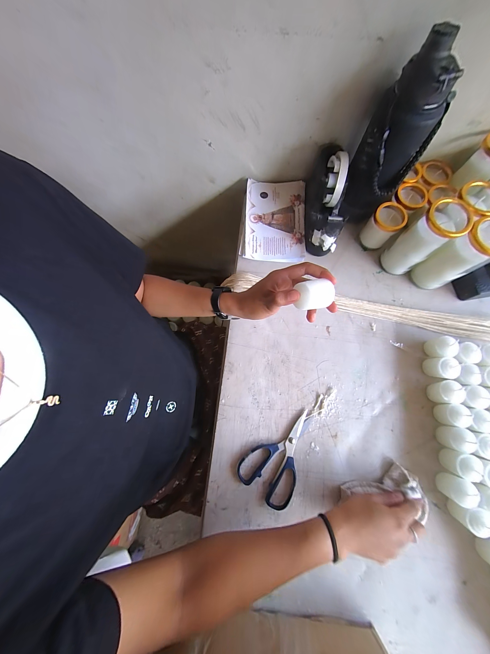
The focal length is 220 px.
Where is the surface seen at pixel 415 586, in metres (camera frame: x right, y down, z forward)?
(0.276, 0.418, 0.348)

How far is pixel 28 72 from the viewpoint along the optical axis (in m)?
0.412

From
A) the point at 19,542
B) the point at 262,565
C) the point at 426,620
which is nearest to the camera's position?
the point at 19,542

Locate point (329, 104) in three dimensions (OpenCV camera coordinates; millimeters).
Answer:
(160, -419, 407)

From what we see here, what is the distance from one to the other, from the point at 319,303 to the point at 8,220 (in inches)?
11.87

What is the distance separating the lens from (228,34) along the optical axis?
33.5cm

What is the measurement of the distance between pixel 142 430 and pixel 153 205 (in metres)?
0.635

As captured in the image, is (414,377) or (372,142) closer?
(372,142)

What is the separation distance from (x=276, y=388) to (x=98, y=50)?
0.671 metres

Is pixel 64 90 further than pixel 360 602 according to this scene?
Yes

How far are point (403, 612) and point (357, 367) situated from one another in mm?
382

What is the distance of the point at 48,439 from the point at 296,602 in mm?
459

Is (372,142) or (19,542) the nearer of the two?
(19,542)

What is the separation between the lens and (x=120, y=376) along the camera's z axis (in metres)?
0.231

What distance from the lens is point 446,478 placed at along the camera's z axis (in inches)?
14.47

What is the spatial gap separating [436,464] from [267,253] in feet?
1.714

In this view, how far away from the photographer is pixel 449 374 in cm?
39.3

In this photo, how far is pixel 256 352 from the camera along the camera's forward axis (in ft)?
1.452

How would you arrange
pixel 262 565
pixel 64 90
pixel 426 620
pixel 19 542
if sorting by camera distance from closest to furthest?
1. pixel 19 542
2. pixel 262 565
3. pixel 426 620
4. pixel 64 90

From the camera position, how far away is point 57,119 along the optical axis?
18.72 inches

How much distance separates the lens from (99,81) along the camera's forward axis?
0.412m

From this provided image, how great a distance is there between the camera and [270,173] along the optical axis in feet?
1.741

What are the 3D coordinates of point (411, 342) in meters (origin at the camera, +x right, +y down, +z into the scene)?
(0.343, 0.033, 0.444)
